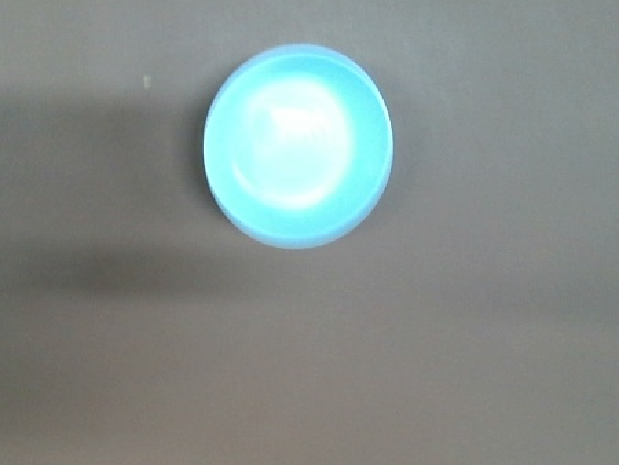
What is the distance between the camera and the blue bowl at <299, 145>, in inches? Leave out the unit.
14.6
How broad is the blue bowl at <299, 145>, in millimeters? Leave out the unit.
123
